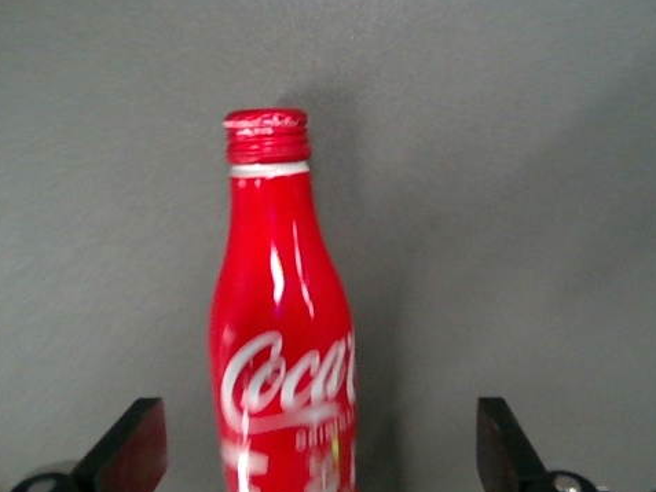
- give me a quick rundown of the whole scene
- A shiny red Coca-Cola bottle with white lettering is in front of a plain grey surface. Two dark gripper fingers poke in at the lower left and lower right, with the bottle between them. Soft shadows fall on the grey surface to the right of the bottle.
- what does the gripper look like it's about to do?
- probably grasp the bottle
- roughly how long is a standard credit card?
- A standard credit card is about 8.6 cm long.
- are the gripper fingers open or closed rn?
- open
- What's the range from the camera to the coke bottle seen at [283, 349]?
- about 6.4 in
